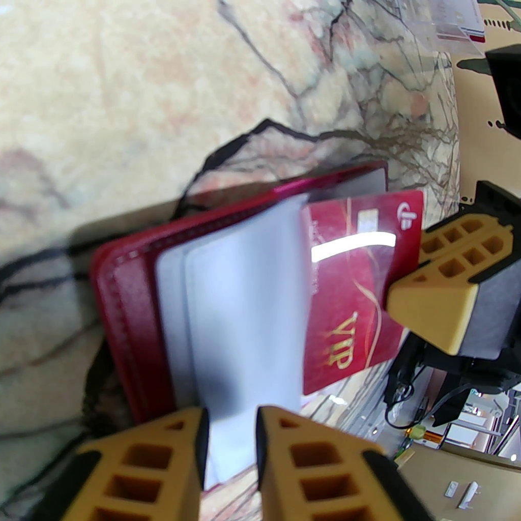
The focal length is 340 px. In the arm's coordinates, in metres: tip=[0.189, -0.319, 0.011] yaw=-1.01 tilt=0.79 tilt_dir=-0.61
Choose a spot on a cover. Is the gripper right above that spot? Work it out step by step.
Cover: pixel (128, 305)
Spot straight below the gripper: (213, 406)
Gap right in the image: about -0.024 m
Gap up in the image: about 0.039 m
Image right, in the arm's axes = (cos(yaw), sin(yaw)) = (cos(-1.01), sin(-1.01)) = (0.532, -0.847)
Image up, in the arm's axes = (-sin(yaw), cos(yaw)) = (0.847, 0.532)
Move = gap right * image right + gap up * image up = -0.024 * (0.532, -0.847) + 0.039 * (0.847, 0.532) = (0.020, 0.041) m
Target = tip + move = (0.189, -0.319) + (0.020, 0.041) = (0.209, -0.278) m
Length of the move = sqrt(0.020^2 + 0.041^2) = 0.046 m
Lined up (within 0.02 m)? 0.046 >= 0.02, so no
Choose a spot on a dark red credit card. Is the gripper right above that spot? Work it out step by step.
Dark red credit card: pixel (358, 285)
Spot straight below the gripper: (213, 406)
Gap right in the image: about 0.062 m
Gap up in the image: about 0.027 m
Image right, in the arm's axes = (cos(yaw), sin(yaw)) = (cos(-1.01), sin(-1.01)) = (0.532, -0.847)
Image up, in the arm's axes = (-sin(yaw), cos(yaw)) = (0.847, 0.532)
Move = gap right * image right + gap up * image up = 0.062 * (0.532, -0.847) + 0.027 * (0.847, 0.532) = (0.056, -0.038) m
Target = tip + move = (0.189, -0.319) + (0.056, -0.038) = (0.245, -0.357) m
Length of the move = sqrt(0.056^2 + (-0.038)^2) = 0.068 m
Lined up (within 0.02 m)? 0.068 >= 0.02, so no
